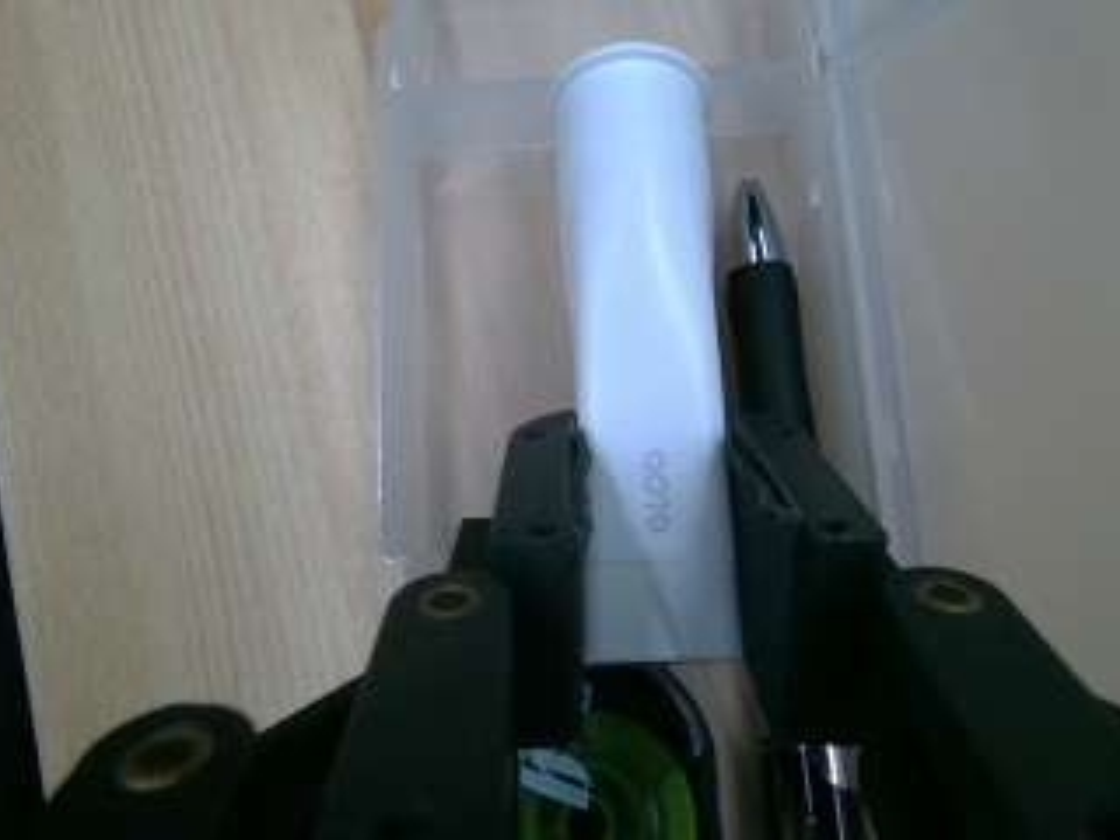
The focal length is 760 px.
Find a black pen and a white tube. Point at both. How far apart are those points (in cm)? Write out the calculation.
Black pen: pixel (761, 281), depth ≈ 12.5 cm
White tube: pixel (631, 89), depth ≈ 10.8 cm
Offset in the image plane ≈ 3.3 cm
Depth offset = 12.5 − 10.8 = 1.7 cm
Distance = √(offset in the image plane² + depth offset²) = √(3.3² + 1.7²) = 3.7 cm
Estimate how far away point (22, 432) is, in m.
0.134
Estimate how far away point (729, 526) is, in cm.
9.5
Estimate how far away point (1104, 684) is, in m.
0.120
